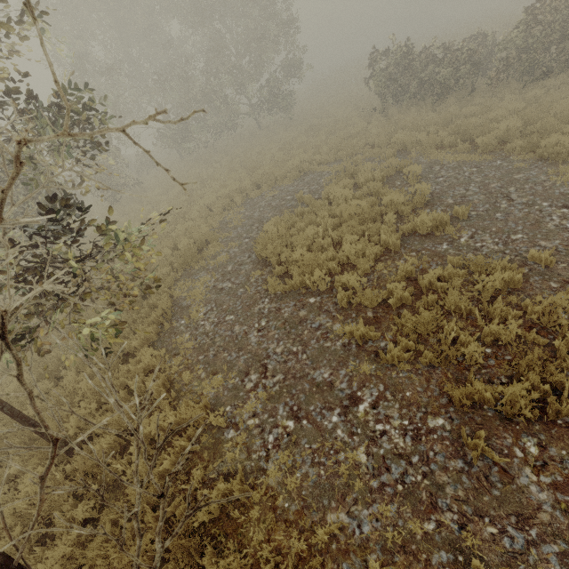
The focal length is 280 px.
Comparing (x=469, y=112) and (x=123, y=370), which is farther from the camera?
(x=469, y=112)

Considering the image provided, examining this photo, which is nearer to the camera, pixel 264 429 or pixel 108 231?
pixel 264 429

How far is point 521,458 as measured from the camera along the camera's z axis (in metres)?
3.54

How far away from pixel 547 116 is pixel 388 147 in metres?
5.52

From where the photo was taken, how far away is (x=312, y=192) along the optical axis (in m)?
12.2

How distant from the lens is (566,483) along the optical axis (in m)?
3.25

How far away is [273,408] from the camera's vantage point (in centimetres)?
505

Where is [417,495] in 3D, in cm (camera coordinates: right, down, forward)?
(166, 264, 356)

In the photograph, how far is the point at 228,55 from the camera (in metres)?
22.2

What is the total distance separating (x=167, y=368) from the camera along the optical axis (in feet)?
21.5

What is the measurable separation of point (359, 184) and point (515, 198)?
5035 millimetres

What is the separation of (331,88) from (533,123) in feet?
97.1

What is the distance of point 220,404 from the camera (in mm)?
5449

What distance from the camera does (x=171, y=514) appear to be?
4.21 metres

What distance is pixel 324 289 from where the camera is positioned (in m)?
7.07

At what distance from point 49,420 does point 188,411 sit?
2.87 meters

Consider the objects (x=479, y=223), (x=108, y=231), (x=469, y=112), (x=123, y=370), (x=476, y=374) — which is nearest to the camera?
(x=476, y=374)

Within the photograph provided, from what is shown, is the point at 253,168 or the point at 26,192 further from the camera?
the point at 253,168

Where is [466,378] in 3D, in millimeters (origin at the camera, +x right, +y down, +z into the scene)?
(2853, 1472, 4465)

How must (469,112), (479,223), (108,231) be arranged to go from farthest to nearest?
(469,112), (479,223), (108,231)

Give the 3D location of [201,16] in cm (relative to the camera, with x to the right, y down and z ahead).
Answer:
(-542, -1747, 1855)

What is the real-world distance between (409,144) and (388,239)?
7.31 meters
